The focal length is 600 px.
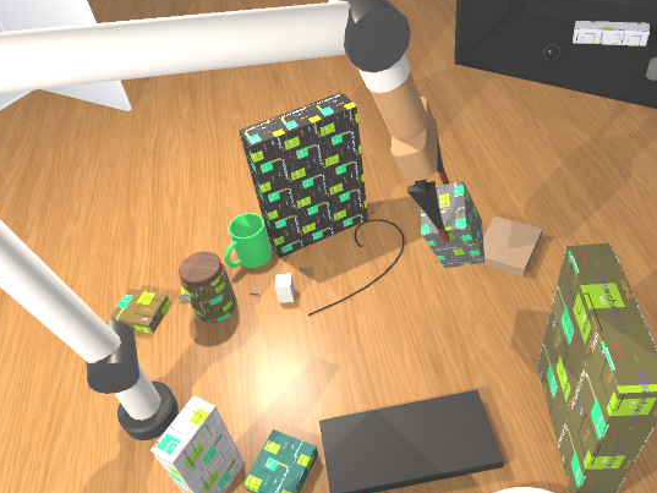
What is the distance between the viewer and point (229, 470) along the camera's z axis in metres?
0.869

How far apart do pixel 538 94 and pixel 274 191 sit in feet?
2.559

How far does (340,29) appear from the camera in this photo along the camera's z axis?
609mm

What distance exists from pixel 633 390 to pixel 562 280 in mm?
202

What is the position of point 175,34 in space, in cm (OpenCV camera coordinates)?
(-14.4, -20.0, 56.6)

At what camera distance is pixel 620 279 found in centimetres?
71.2

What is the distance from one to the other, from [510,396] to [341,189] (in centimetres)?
48.4

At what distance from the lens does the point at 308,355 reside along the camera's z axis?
1028 millimetres

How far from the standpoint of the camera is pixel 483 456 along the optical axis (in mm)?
849

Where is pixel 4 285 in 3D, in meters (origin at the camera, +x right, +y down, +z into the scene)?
(-0.374, 0.045, 0.688)

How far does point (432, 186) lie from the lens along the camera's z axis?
0.752m

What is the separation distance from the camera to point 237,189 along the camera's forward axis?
53.73 inches

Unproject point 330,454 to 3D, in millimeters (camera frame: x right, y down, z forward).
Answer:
(4, 305, 878)

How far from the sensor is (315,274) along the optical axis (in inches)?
45.49

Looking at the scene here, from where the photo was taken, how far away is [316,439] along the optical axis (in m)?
0.919
